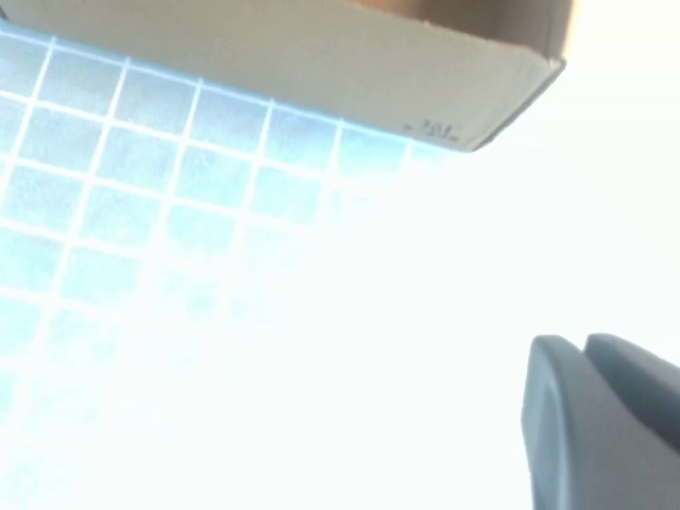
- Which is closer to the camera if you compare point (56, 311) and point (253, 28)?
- I'd say point (253, 28).
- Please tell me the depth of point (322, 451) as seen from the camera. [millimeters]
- Around 394 millimeters.
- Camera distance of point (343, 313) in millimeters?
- Depth: 412 millimeters.
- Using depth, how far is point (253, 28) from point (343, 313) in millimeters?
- My estimate is 178 millimeters.
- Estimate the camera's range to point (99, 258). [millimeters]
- I'd estimate 398 millimeters.
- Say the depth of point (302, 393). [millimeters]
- I'd estimate 398 millimeters.
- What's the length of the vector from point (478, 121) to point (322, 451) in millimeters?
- Straight line: 219 millimeters.
